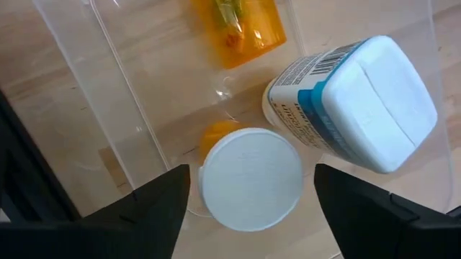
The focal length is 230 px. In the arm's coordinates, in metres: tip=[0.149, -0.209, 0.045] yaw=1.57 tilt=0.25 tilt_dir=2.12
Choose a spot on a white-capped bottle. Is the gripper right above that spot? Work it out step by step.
White-capped bottle: pixel (251, 176)
Spot straight below the gripper: (254, 172)
Offset right in the image ≈ -0.002 m
Offset up in the image ≈ 0.000 m
Image right, in the arm's axes = (cos(yaw), sin(yaw)) = (cos(1.57), sin(1.57)) = (0.001, 1.000)
Image up, in the arm's axes = (-sin(yaw), cos(yaw)) = (-1.000, 0.001)
Move = offset right × image right + offset up × image up = -0.002 × (0.001, 1.000) + 0.000 × (-1.000, 0.001) = (0.000, -0.002) m
New position = tip + move = (0.149, -0.209) + (0.000, -0.002) = (0.149, -0.211) m
Distance to move = √(0.000² + (-0.002)²) = 0.002 m
Lined up (within 0.02 m)? 0.002 < 0.02, so yes
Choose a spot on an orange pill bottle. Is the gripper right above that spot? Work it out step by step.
Orange pill bottle: pixel (241, 26)
Spot straight below the gripper: (254, 172)
Offset right in the image ≈ 0.003 m
Offset up in the image ≈ 0.071 m
Image right, in the arm's axes = (cos(yaw), sin(yaw)) = (cos(1.57), sin(1.57)) = (0.001, 1.000)
Image up, in the arm's axes = (-sin(yaw), cos(yaw)) = (-1.000, 0.001)
Move = offset right × image right + offset up × image up = 0.003 × (0.001, 1.000) + 0.071 × (-1.000, 0.001) = (-0.071, 0.003) m
New position = tip + move = (0.149, -0.209) + (-0.071, 0.003) = (0.078, -0.206) m
Distance to move = √((-0.071)² + 0.003²) = 0.071 m
Lined up (within 0.02 m)? 0.071 ≥ 0.02, so no
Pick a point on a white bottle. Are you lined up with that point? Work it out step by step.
White bottle: pixel (356, 101)
Spot straight below the gripper: (254, 172)
Offset right in the image ≈ 0.033 m
Offset up in the image ≈ 0.035 m
Image right, in the arm's axes = (cos(yaw), sin(yaw)) = (cos(1.57), sin(1.57)) = (0.001, 1.000)
Image up, in the arm's axes = (-sin(yaw), cos(yaw)) = (-1.000, 0.001)
Move = offset right × image right + offset up × image up = 0.033 × (0.001, 1.000) + 0.035 × (-1.000, 0.001) = (-0.035, 0.033) m
New position = tip + move = (0.149, -0.209) + (-0.035, 0.033) = (0.114, -0.176) m
Distance to move = √((-0.035)² + 0.033²) = 0.048 m
Lined up (within 0.02 m)? 0.048 ≥ 0.02, so no
